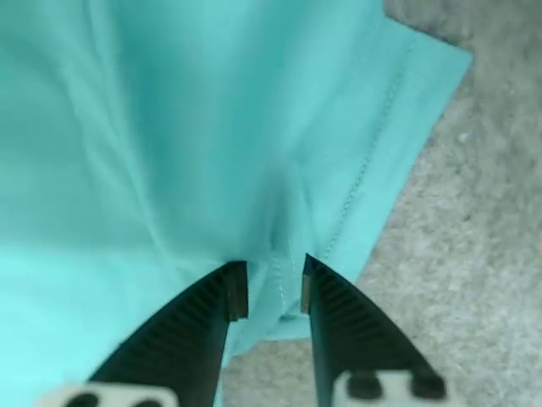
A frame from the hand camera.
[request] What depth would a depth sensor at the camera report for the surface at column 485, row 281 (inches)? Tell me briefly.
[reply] Depth: 6.2 inches.
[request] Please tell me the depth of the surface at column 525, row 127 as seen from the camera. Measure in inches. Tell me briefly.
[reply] Looks like 5.0 inches.
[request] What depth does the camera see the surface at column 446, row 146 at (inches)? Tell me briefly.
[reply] Somewhere near 5.1 inches.
